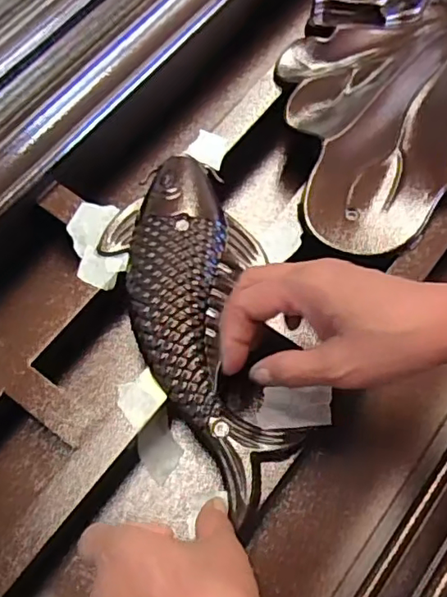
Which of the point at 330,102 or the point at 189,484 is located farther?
the point at 330,102

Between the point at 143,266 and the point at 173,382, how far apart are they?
89 millimetres

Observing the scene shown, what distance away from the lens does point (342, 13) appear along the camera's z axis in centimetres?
52.8

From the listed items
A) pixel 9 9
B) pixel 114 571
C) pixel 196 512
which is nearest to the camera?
pixel 114 571

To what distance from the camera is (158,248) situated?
41.5cm

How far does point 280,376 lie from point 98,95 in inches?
11.34

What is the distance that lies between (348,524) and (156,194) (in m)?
0.28

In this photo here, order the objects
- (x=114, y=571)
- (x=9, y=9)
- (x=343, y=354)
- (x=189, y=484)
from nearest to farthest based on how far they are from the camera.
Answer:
(x=114, y=571) → (x=343, y=354) → (x=189, y=484) → (x=9, y=9)

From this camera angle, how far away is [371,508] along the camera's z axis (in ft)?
1.30

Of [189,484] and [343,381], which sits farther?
[189,484]

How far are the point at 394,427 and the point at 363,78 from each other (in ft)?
0.94

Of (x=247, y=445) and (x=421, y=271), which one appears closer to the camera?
(x=247, y=445)

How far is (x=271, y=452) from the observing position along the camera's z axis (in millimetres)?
361

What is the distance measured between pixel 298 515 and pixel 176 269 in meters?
0.19

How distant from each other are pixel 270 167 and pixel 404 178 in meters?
0.12

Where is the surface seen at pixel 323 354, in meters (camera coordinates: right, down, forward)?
(0.054, 0.031, 0.313)

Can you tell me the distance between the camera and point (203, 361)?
15.28 inches

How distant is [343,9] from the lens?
1.735ft

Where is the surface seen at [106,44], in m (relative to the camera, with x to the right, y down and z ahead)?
(-0.098, -0.211, 0.490)

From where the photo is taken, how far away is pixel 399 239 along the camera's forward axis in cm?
42.6

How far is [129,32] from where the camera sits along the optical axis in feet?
1.62

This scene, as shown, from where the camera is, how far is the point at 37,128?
0.46 meters

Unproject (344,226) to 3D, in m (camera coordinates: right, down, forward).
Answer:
(0.090, -0.053, 0.433)
